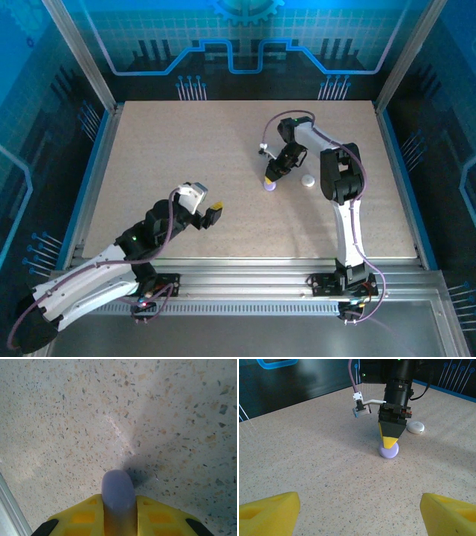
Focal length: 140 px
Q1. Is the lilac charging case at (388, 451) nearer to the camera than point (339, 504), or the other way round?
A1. point (339, 504)

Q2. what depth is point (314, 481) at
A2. 12.7 in

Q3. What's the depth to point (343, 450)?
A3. 15.4 in

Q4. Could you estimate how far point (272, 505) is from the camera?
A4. 2.8 in

